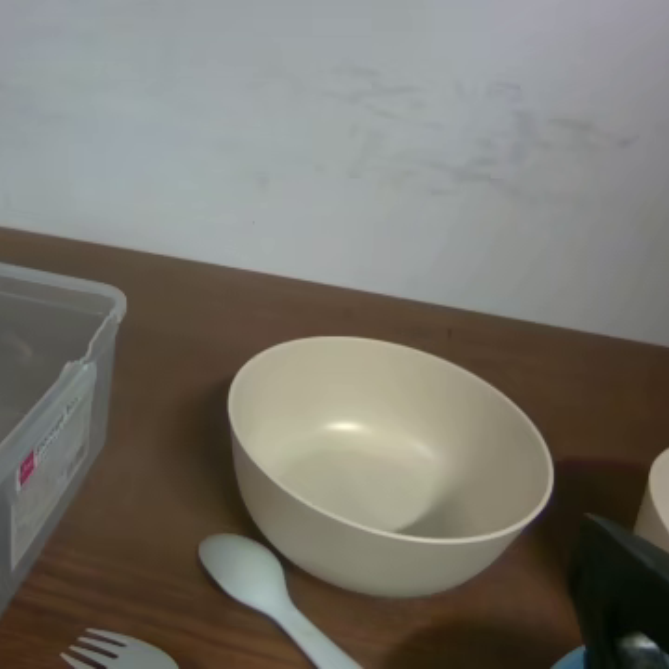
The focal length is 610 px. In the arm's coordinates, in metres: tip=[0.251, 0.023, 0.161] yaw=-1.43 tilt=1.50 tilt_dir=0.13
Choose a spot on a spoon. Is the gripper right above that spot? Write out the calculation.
Spoon: pixel (242, 565)
Spot straight below the gripper: below the image
Gap right in the image ≈ 0.017 m
Gap up in the image ≈ 0.137 m
Image right, in the arm's axes = (cos(yaw), sin(yaw)) = (cos(-1.43), sin(-1.43)) = (0.140, -0.990)
Image up, in the arm's axes = (-sin(yaw), cos(yaw)) = (0.990, 0.140)
Move = gap right * image right + gap up * image up = 0.017 * (0.140, -0.990) + 0.137 * (0.990, 0.140) = (0.138, 0.002) m
Goal = tip + move = (0.251, 0.023) + (0.138, 0.002) = (0.389, 0.025) m
Distance to move = sqrt(0.138^2 + 0.002^2) = 0.138 m
Lined up (within 0.02 m)? 0.138 >= 0.02, so no
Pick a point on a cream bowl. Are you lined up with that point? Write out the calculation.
Cream bowl: pixel (394, 471)
Spot straight below the gripper: below the image
Gap right in the image ≈ 0.112 m
Gap up in the image ≈ 0.223 m
Image right, in the arm's axes = (cos(yaw), sin(yaw)) = (cos(-1.43), sin(-1.43)) = (0.140, -0.990)
Image up, in the arm's axes = (-sin(yaw), cos(yaw)) = (0.990, 0.140)
Move = gap right * image right + gap up * image up = 0.112 * (0.140, -0.990) + 0.223 * (0.990, 0.140) = (0.236, -0.080) m
Goal = tip + move = (0.251, 0.023) + (0.236, -0.080) = (0.487, -0.057) m
Distance to move = sqrt(0.236^2 + (-0.080)^2) = 0.249 m
Lined up (within 0.02 m)? 0.249 >= 0.02, so no
